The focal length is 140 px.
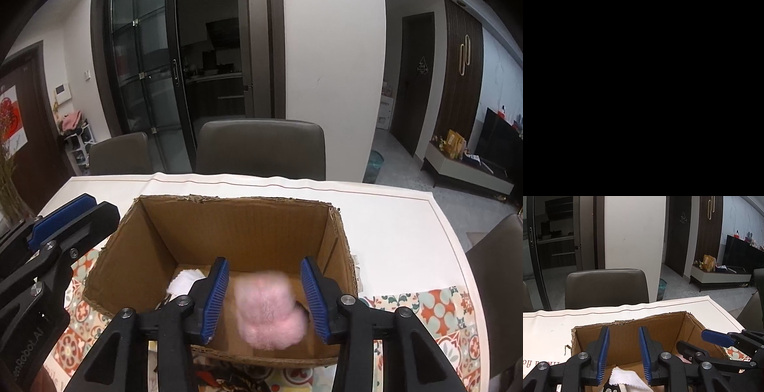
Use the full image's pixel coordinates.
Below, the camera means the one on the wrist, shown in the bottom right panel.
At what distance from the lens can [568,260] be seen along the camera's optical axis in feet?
9.00

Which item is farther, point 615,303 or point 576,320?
point 615,303

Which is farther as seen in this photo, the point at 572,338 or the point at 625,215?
the point at 625,215

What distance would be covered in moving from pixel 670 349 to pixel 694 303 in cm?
33.5

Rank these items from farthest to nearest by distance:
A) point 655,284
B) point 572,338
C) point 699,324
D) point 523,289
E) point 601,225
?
point 655,284, point 601,225, point 523,289, point 699,324, point 572,338

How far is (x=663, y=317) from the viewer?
0.861 ft

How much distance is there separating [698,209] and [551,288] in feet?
9.87

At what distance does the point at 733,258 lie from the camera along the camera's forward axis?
2517 millimetres

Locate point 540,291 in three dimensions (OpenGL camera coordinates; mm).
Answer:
(-1150, 30, -1209)

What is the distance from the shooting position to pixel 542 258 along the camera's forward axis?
2490 mm

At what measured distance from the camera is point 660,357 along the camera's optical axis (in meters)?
0.08

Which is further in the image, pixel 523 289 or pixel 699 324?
pixel 523 289

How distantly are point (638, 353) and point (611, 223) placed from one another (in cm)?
112.7

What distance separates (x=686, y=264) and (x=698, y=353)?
2829 millimetres

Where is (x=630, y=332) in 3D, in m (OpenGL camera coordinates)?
(-0.023, -0.072, -0.249)

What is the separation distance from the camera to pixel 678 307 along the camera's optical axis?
56.5 centimetres

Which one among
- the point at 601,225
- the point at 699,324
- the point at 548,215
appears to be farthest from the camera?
the point at 548,215

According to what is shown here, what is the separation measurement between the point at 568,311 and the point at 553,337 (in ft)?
0.45

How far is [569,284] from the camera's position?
51.3cm

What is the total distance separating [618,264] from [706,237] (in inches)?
76.35

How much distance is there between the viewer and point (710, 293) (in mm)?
2375

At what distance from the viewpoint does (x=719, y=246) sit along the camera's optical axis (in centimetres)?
246.8

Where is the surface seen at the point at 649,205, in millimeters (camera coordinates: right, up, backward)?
(79, 822, -1088)
